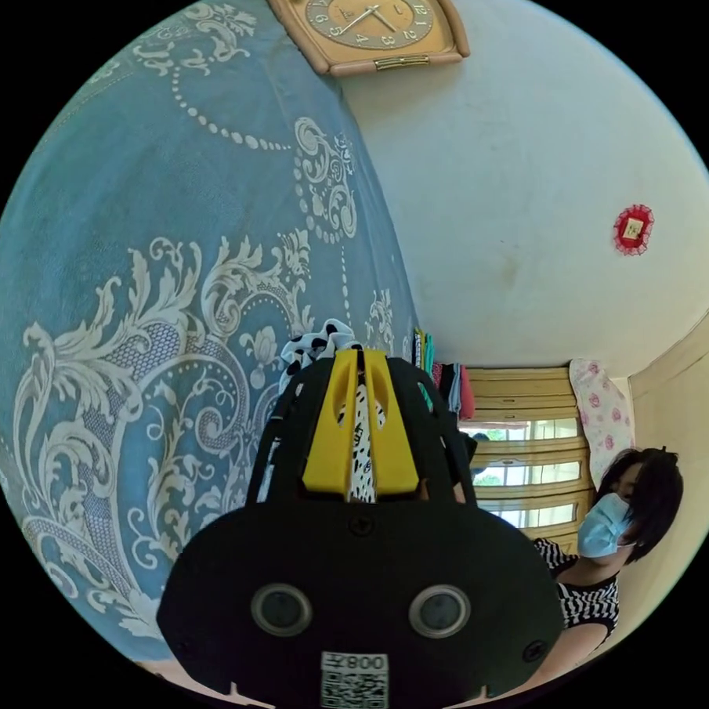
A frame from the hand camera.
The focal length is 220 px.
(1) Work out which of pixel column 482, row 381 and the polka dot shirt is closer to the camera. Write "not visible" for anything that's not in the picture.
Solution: polka dot shirt
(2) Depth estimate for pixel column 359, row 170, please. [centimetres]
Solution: 49.8
